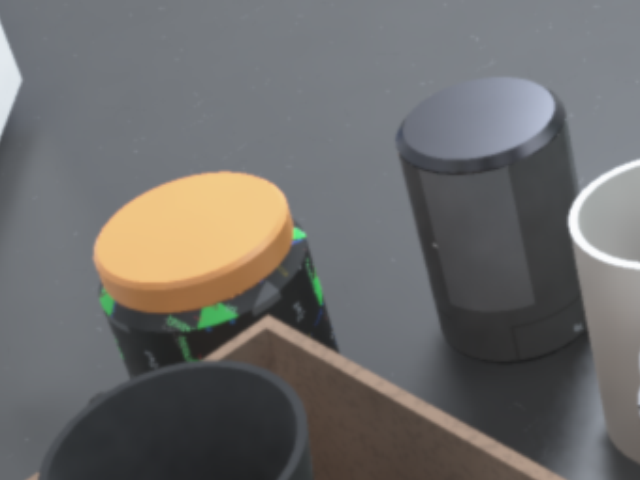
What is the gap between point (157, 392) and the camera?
54.8 centimetres

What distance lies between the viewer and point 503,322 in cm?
74.9

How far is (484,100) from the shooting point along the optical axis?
29.28 inches

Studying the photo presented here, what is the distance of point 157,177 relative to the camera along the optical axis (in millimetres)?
981

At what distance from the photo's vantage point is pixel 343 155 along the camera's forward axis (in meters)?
0.95
